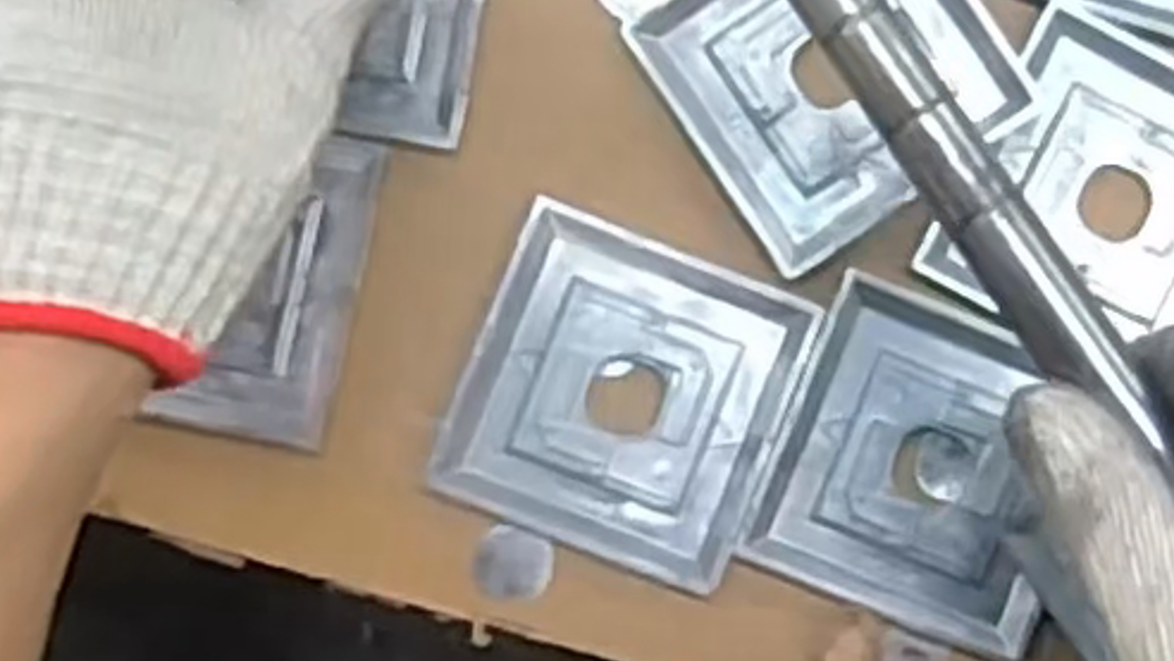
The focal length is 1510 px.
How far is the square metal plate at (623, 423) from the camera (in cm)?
44.4
